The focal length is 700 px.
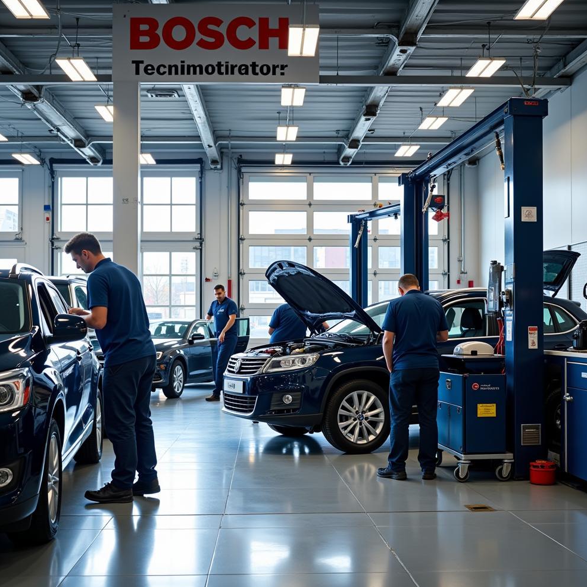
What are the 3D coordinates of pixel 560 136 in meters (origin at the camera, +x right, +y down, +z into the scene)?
(5.72, -3.36, 15.01)

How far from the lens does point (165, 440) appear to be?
7.76 metres

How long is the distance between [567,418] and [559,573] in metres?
2.11

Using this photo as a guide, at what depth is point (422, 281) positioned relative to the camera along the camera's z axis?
9.83 metres

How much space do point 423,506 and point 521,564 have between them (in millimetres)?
1270

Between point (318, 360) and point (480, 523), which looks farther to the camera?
point (318, 360)

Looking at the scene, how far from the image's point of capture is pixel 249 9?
790 cm

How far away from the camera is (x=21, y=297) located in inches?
174

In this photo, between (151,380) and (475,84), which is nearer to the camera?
(151,380)

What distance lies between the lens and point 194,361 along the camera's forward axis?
12.7 m

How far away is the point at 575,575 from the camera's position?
3578mm

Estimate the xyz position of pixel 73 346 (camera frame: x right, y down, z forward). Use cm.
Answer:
(-163, 39, 520)

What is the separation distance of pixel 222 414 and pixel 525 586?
695cm

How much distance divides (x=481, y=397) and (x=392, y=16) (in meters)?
7.82

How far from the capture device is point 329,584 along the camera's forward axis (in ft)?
11.3

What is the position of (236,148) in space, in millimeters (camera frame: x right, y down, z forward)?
(-1668, -4211, 20362)

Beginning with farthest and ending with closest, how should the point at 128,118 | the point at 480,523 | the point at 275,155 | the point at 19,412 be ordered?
the point at 275,155 → the point at 128,118 → the point at 480,523 → the point at 19,412

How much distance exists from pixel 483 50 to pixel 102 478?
1039cm

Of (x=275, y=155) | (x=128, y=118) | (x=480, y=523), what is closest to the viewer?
(x=480, y=523)

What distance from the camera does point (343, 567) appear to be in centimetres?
371

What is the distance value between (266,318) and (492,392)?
14.5 metres

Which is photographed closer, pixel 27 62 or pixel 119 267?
pixel 119 267

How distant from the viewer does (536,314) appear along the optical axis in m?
5.94
